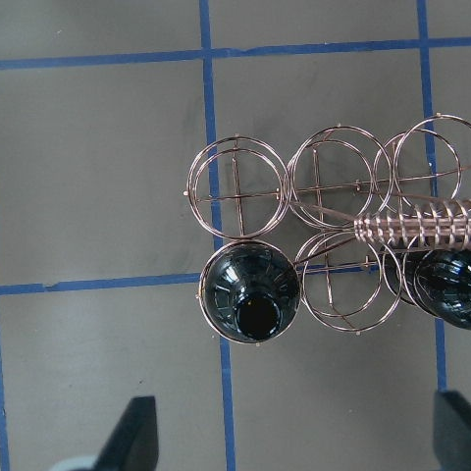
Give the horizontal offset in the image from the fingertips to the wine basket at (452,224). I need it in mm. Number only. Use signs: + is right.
+61
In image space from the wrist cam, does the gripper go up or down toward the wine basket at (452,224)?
up
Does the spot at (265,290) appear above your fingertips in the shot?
yes
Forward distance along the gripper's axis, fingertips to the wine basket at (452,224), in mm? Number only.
16
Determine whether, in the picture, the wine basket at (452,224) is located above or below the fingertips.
above
